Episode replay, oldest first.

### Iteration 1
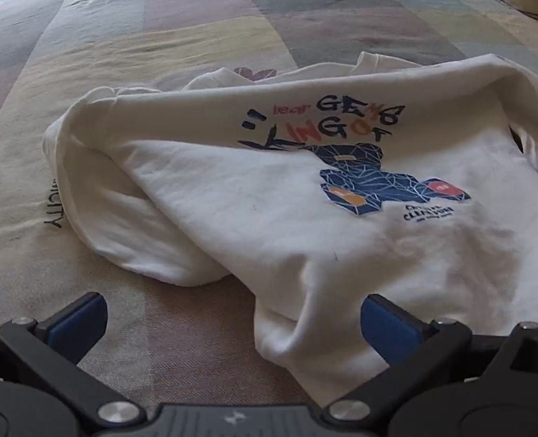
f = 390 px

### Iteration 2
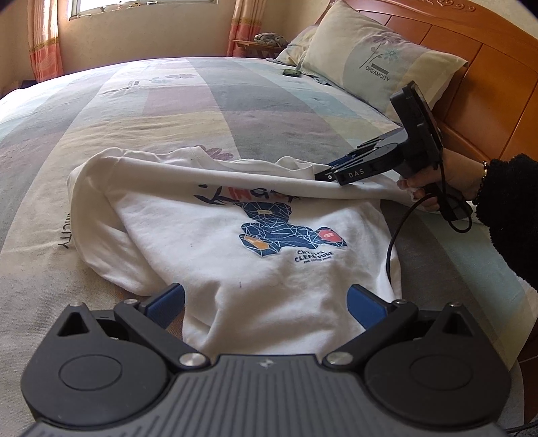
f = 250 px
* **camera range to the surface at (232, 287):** 15 cm
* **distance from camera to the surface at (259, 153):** 39 cm
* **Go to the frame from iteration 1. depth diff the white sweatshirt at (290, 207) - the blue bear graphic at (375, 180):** -6 cm
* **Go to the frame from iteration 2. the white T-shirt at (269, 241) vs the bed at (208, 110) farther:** the bed
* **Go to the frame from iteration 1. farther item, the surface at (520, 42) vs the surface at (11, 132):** the surface at (520, 42)
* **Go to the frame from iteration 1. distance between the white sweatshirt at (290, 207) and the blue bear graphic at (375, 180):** 9 cm
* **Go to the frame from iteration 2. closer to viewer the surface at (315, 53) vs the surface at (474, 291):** the surface at (474, 291)
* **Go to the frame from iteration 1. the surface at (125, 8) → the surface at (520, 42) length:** 66 cm
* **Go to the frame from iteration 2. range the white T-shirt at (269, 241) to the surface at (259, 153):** 22 cm
